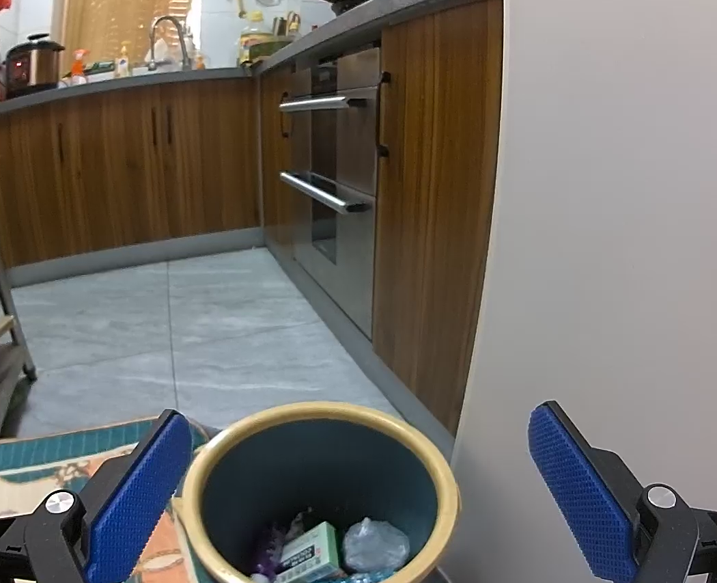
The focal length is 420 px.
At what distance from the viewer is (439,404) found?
0.678 m

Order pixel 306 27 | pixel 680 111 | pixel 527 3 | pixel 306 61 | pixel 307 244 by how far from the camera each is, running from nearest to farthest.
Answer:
pixel 680 111 → pixel 527 3 → pixel 306 61 → pixel 307 244 → pixel 306 27

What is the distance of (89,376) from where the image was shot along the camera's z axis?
35.76 inches

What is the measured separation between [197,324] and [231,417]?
1.466 feet

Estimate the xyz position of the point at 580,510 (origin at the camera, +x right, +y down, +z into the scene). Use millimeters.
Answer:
(49, 48, 74)

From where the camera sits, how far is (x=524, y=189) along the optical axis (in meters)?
0.302

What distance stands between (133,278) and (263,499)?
1325mm

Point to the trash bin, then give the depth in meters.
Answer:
(322,509), 0.495 meters

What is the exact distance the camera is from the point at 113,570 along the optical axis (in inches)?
2.25

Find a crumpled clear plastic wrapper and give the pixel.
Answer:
(375, 547)

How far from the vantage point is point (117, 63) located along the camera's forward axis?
5.334ft

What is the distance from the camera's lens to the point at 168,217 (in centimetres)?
160.0

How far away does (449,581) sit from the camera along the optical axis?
484 mm

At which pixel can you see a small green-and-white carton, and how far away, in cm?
(311, 553), 41.0 cm

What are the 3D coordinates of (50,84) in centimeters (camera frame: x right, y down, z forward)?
(-134.2, -90.1, 129.3)

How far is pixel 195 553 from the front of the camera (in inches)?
11.81

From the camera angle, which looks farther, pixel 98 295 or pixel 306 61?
pixel 98 295

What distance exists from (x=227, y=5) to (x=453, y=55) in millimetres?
1939

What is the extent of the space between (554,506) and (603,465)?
301 mm

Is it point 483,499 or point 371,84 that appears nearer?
point 483,499

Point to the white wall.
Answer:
(669, 184)
